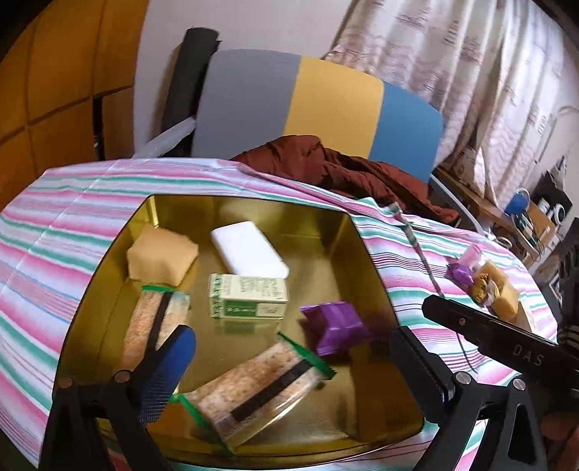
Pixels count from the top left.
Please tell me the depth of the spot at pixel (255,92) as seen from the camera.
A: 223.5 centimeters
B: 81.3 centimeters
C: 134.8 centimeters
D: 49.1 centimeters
B
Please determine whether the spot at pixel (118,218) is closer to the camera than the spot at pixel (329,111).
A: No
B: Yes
B
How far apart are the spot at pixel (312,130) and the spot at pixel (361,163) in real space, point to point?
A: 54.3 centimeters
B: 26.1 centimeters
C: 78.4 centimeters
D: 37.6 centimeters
D
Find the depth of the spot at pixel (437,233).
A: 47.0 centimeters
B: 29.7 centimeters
A
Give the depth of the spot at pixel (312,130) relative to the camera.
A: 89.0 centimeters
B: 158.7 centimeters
A
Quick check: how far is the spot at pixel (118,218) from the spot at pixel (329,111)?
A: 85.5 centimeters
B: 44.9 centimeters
A
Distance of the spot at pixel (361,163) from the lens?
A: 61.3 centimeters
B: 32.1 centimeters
A
